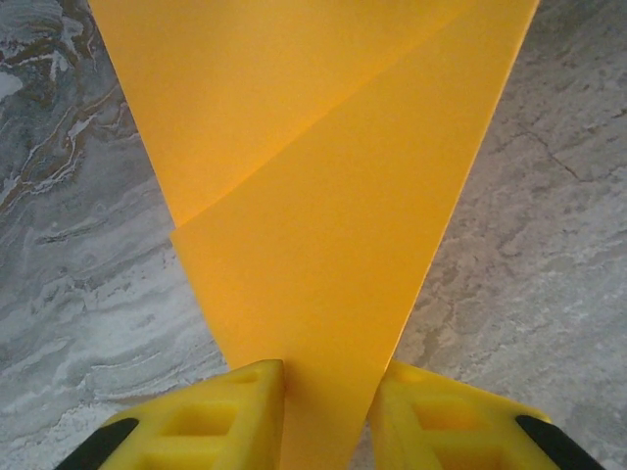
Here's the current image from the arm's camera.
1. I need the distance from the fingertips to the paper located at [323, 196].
The paper located at [323, 196] is 4.5 cm away.
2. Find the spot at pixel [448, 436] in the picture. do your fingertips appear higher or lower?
In the picture, the fingertips appear higher than the spot at pixel [448, 436].
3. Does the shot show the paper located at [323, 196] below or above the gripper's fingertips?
In the shot, the paper located at [323, 196] is above the gripper's fingertips.
